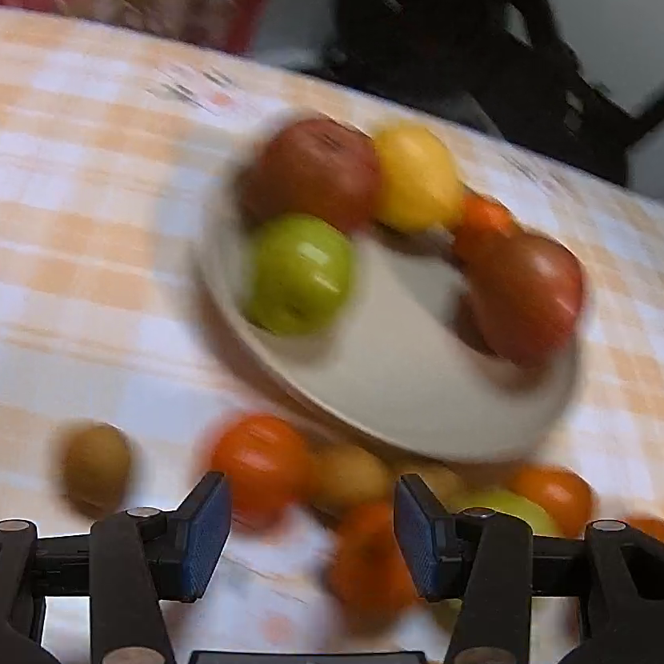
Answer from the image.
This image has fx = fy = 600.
(1) narrower than 80 millimetres, the green apple at [302, 260]?
Solution: yes
(2) Can you estimate how far the beige plate at [395, 371] is from the green apple at [302, 260]? I need it in mm. Leave out the unit.
Solution: 70
